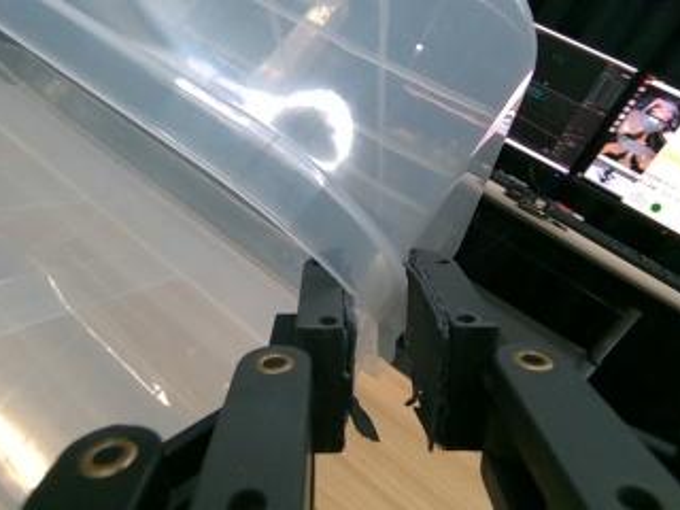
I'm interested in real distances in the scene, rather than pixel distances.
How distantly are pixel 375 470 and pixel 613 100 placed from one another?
1.486m

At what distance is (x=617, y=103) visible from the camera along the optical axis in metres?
1.402

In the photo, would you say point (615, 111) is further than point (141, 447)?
Yes

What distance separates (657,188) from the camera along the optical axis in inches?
54.61

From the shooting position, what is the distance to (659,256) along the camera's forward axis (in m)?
1.503

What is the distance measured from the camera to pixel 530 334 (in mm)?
1568

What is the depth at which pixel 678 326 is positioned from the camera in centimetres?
97.3

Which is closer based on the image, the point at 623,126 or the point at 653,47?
the point at 623,126

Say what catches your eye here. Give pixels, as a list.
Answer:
- lid [336,160]

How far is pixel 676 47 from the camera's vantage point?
5.261ft

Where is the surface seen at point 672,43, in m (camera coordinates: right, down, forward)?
(1.163, -0.740, 1.606)

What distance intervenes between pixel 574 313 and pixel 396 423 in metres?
1.744

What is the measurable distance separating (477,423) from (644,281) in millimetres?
1223

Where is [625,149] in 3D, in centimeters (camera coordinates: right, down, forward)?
(87.7, -32.3, 141.1)

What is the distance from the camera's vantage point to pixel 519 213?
1038 mm

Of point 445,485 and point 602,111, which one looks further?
point 602,111

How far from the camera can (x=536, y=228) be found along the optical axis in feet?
3.318

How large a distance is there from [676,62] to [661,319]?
1146mm
